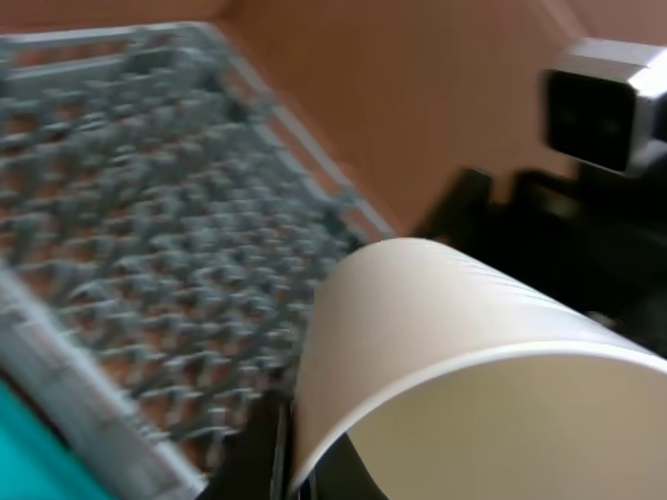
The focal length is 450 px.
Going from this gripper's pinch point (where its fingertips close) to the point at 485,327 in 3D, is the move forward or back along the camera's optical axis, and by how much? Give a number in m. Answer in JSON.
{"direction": "back", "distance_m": 0.028}

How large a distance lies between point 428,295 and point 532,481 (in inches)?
2.32

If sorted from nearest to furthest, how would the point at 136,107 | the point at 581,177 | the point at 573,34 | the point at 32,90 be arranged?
1. the point at 581,177
2. the point at 32,90
3. the point at 136,107
4. the point at 573,34

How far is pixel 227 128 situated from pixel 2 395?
46.2 cm

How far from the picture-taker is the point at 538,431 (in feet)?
0.353

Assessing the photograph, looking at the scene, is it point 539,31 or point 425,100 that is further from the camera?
point 425,100

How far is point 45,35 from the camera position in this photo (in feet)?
1.394

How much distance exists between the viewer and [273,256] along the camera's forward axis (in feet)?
2.007

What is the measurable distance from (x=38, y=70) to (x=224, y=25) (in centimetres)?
55.1

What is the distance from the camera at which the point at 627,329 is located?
177 mm

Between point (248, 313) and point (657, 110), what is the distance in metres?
0.445

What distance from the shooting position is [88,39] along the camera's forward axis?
1.560 feet

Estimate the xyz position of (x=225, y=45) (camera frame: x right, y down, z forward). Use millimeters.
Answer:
(-162, -308, 665)

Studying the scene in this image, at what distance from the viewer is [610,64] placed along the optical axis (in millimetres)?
182

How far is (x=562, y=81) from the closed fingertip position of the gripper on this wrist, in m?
0.175

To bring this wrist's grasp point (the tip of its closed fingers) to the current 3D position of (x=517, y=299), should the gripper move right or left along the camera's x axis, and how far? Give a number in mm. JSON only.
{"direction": "right", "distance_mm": 40}

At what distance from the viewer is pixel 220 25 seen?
89.6 cm

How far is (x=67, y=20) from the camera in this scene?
1.905ft

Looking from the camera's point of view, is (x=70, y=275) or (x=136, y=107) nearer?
(x=70, y=275)

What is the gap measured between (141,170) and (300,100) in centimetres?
51.9

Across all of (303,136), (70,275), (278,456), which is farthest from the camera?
(303,136)

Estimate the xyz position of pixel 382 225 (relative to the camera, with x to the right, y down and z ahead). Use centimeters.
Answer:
(7.4, -3.7, 71.1)

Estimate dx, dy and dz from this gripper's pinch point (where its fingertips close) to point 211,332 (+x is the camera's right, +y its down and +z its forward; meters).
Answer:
(-0.126, 0.058, 0.398)

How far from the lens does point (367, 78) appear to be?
2.956ft

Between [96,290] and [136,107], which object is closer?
[96,290]

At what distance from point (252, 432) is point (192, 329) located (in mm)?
431

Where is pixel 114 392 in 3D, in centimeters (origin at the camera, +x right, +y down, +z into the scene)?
(-15.2, 9.9, 30.0)
